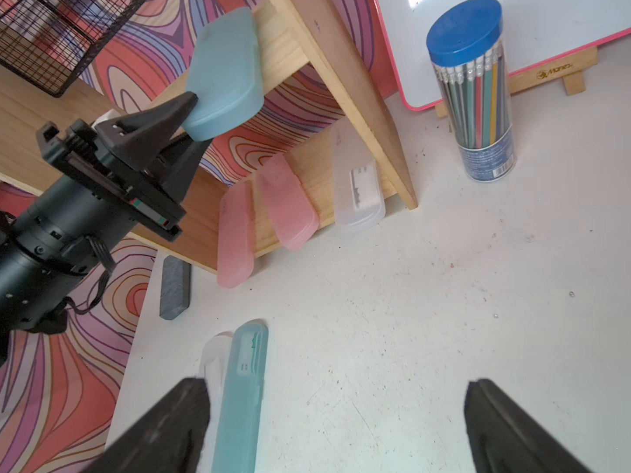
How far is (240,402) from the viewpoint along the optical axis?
489 mm

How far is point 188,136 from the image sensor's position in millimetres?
285

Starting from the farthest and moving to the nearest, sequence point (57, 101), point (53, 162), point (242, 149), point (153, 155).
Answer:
point (242, 149) > point (57, 101) > point (153, 155) > point (53, 162)

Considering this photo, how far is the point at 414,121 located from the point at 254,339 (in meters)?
0.469

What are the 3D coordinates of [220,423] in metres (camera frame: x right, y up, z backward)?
(-0.149, -0.280, -0.493)

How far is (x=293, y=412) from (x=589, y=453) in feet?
1.121

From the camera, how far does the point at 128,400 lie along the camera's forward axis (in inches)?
27.41

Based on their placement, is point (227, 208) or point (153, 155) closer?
point (153, 155)

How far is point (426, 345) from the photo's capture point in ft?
1.195

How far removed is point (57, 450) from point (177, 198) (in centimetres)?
72.2

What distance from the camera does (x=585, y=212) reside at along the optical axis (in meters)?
0.315

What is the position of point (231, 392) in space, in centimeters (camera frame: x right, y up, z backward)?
(-13.7, -24.1, -50.9)

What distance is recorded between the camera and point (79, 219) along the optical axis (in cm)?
22.9

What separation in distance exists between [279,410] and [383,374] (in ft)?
0.576

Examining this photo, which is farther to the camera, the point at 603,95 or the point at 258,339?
the point at 258,339

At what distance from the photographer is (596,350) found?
0.266 meters

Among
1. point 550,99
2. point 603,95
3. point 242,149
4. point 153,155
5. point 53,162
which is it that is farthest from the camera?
point 242,149

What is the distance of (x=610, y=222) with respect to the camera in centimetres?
29.7

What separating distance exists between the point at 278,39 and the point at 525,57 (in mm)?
337

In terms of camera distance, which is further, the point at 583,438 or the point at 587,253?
the point at 587,253

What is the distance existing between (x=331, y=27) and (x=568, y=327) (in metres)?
0.400

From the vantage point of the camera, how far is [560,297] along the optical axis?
299 mm

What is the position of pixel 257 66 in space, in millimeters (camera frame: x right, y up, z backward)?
(-52, 144, -267)
